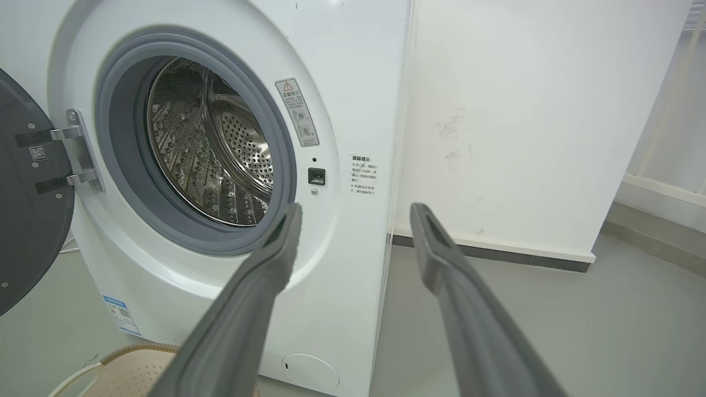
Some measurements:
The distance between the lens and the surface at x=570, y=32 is 26.9 in.
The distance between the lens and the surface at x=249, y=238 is 16.8 in.
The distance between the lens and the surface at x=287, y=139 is 13.8 in.
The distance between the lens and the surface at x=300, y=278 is 16.3 in.
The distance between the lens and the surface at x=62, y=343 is 24.2 in.
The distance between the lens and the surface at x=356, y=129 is 11.9 in.
